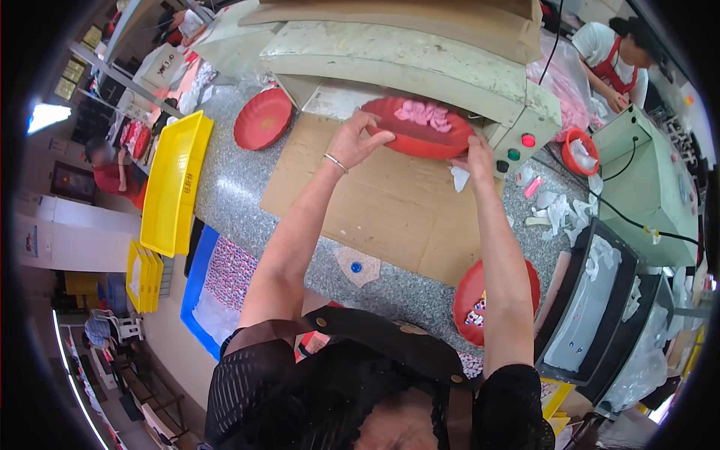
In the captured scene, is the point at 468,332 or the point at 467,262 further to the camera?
the point at 467,262

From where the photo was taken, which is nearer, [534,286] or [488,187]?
[488,187]

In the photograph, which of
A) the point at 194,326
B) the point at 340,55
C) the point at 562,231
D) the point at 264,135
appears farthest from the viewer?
the point at 194,326

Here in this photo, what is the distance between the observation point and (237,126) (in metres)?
0.678

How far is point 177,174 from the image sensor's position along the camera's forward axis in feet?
2.767

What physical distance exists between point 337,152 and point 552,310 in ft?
2.248

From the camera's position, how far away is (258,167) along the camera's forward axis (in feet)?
2.267

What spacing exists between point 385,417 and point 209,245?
3.503 feet

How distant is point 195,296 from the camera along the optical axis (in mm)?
916

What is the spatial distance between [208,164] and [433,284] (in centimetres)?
91.9

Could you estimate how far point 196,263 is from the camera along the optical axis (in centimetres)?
85.2

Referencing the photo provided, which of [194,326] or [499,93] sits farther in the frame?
[194,326]

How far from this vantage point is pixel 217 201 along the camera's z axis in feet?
2.339

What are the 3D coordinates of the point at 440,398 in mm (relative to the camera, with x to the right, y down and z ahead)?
(73, 183, 181)

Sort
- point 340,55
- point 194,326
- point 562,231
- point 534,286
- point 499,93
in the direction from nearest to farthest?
1. point 499,93
2. point 340,55
3. point 534,286
4. point 562,231
5. point 194,326

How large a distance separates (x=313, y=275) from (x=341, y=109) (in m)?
0.493

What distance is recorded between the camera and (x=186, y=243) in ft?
2.341

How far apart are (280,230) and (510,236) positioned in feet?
1.164

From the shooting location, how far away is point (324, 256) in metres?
0.617

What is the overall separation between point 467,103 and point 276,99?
2.222ft

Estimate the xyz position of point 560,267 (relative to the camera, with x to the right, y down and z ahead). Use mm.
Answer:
(547, 130, 488)

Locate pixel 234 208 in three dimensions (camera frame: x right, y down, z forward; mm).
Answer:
(-466, -50, 692)

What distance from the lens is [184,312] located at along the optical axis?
0.858 m
